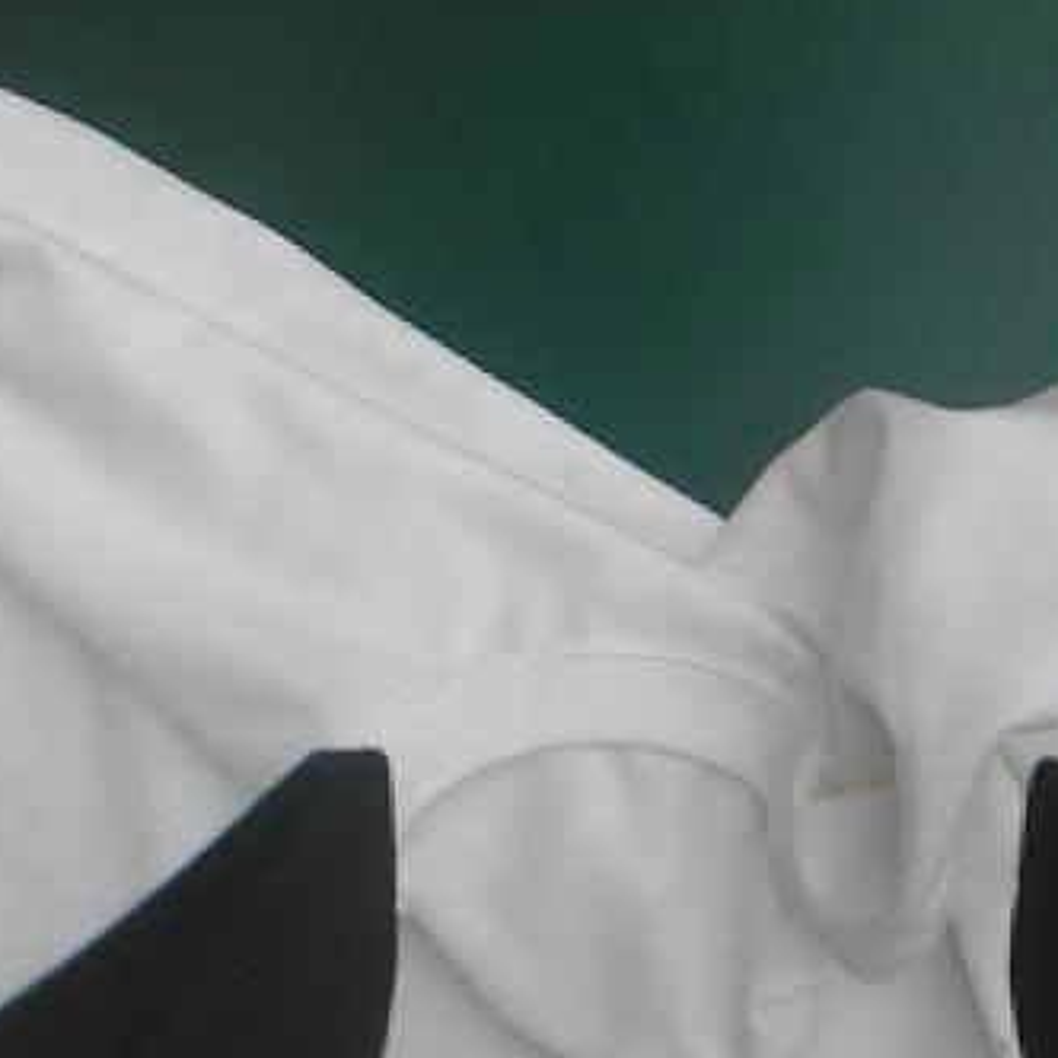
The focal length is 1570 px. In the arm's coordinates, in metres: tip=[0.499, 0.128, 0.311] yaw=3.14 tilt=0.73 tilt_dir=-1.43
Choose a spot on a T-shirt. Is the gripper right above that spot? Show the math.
T-shirt: pixel (87, 517)
Where the gripper would land: (816, 983)
Offset right in the image ≈ -0.177 m
Offset up in the image ≈ 0.107 m
Image right, in the arm's axes = (cos(yaw), sin(yaw)) = (cos(3.14), sin(3.14)) = (-1.000, 0.002)
Image up, in the arm's axes = (-sin(yaw), cos(yaw)) = (-0.002, -1.000)
Move = offset right × image right + offset up × image up = -0.177 × (-1.000, 0.002) + 0.107 × (-0.002, -1.000) = (0.177, -0.107) m
Goal = tip + move = (0.499, 0.128) + (0.177, -0.107) = (0.676, 0.021) m
Length of the move = √(0.177² + (-0.107)²) = 0.207 m
Lined up (within 0.02 m)? 0.207 ≥ 0.02, so no
